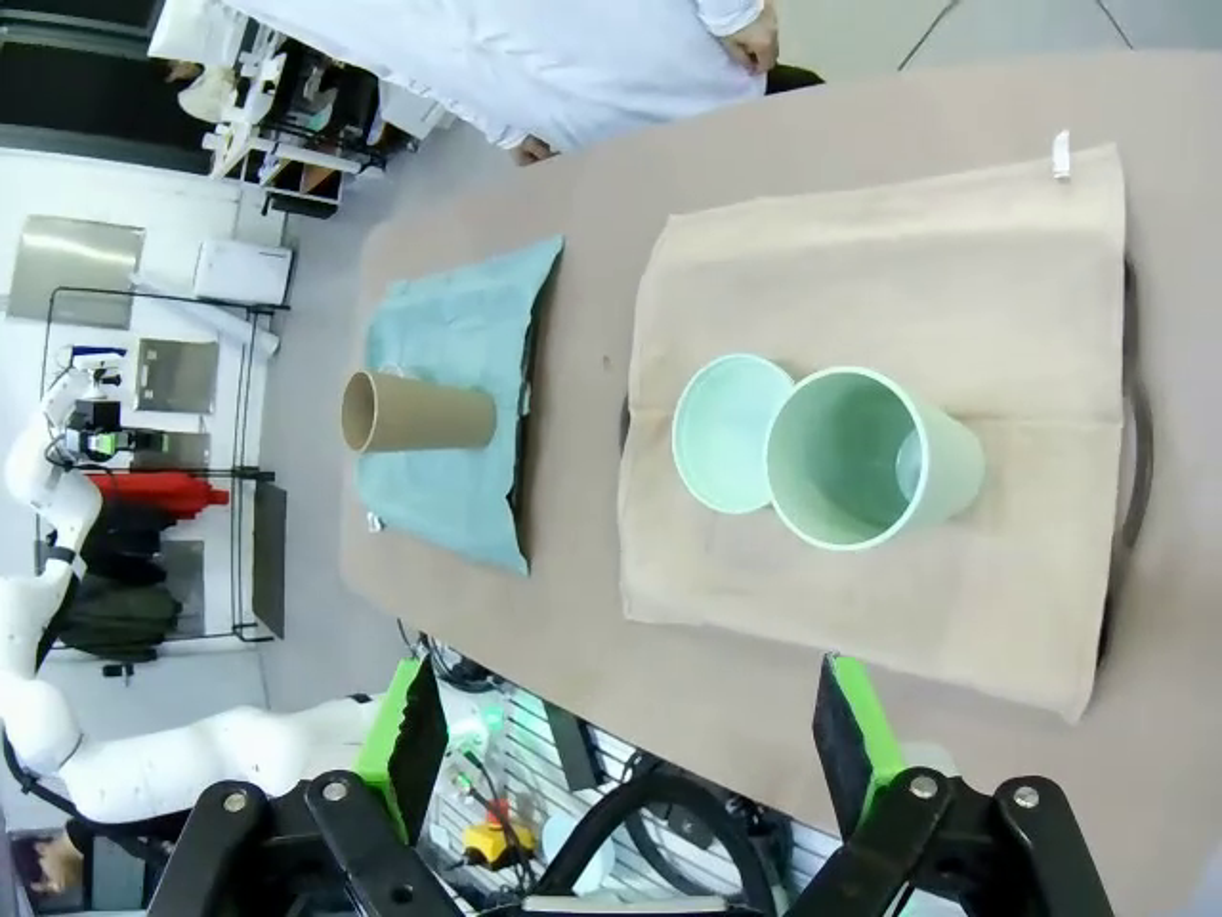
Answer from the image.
Prompt: Is the tan cup at (392, 411) over 0.05m wide?
Response: yep

Prompt: in the image, relative to the tan cup at (392, 411), is the tall mint-green cup at (867, 463) left or right?
Response: right

Prompt: Does moving the tall mint-green cup at (867, 463) to where the tan cup at (392, 411) is mean moving it farther from the camera or closer to the camera?
Response: farther

